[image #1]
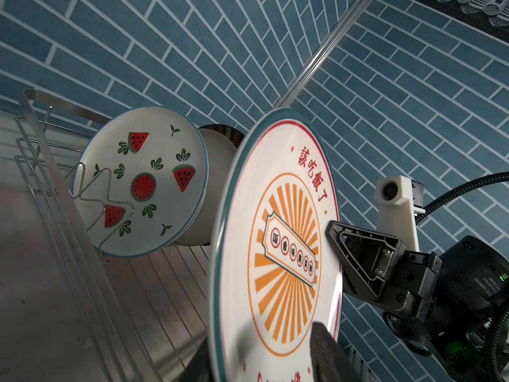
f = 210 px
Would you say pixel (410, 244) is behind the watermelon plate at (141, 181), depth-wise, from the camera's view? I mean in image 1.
no
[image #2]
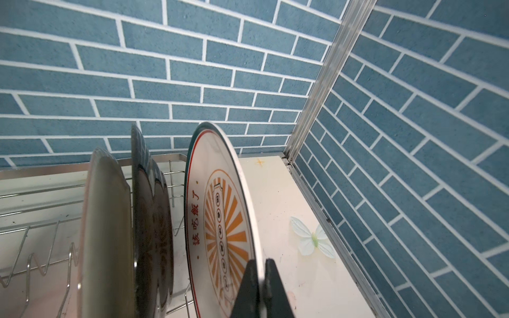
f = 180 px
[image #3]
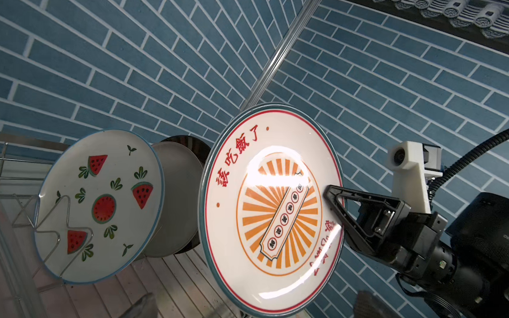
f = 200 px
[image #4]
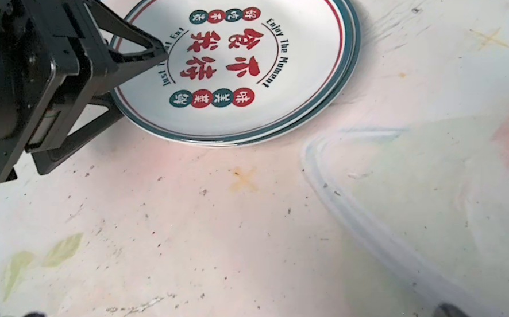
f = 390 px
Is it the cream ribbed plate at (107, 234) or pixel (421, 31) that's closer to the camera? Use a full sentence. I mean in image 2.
Depth-wise, of the cream ribbed plate at (107, 234) and pixel (421, 31), the nearer is the cream ribbed plate at (107, 234).
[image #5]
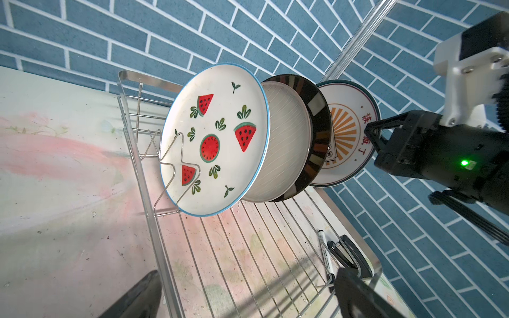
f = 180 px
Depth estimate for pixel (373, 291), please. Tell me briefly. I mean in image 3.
The camera sees pixel (373, 291) at a depth of 570 mm.
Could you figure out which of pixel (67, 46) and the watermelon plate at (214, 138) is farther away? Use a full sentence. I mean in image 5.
Looking at pixel (67, 46) and the watermelon plate at (214, 138), the one further back is pixel (67, 46).
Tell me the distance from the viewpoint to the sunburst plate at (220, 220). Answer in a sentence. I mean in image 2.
The distance from the camera to the sunburst plate at (220, 220) comes out to 158 mm.
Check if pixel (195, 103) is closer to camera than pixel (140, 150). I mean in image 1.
no
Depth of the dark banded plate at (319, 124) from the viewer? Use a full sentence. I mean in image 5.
Relative to the camera, the dark banded plate at (319, 124) sits at a depth of 275 mm.
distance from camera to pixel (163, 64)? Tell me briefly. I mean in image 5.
Pixel (163, 64) is at a depth of 412 mm.
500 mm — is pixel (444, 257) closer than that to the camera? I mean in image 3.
yes
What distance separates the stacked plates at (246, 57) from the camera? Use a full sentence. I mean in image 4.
The camera depth at the stacked plates at (246, 57) is 329 mm.
